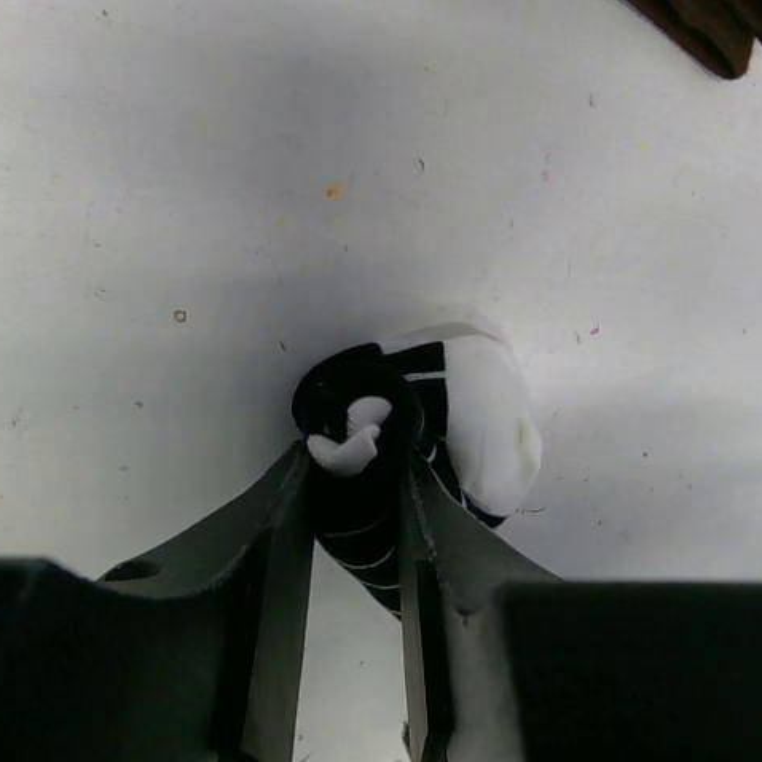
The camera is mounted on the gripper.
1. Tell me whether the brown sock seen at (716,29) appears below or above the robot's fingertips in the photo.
Above.
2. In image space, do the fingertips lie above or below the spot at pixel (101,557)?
Above.
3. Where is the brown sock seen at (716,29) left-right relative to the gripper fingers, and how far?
Right by 8.6cm.
